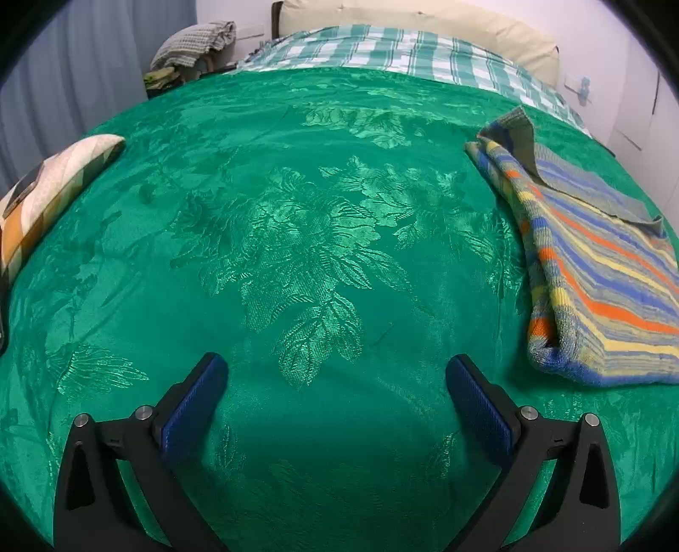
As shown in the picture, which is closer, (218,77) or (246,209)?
(246,209)

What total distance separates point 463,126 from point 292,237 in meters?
0.237

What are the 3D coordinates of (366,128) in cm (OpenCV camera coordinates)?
(2.8, -14.3, 21.2)

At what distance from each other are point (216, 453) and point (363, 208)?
0.435 ft

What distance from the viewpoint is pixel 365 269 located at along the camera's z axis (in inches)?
4.45

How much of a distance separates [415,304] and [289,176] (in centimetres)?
11.3

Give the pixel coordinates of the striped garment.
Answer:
[603,280]

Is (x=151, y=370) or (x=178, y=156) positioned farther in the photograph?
(x=178, y=156)

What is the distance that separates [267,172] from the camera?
16.2 centimetres

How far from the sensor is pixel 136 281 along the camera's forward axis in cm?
11.1

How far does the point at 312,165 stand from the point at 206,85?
728 mm

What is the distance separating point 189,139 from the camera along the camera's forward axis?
0.678 ft

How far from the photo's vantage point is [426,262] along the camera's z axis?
0.116 m

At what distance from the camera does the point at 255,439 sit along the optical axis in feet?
0.241

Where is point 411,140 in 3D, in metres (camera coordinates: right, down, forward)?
(0.066, -0.125, 0.200)

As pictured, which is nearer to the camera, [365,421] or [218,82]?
[365,421]

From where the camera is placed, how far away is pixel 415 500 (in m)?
0.062

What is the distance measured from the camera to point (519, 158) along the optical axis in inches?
6.71
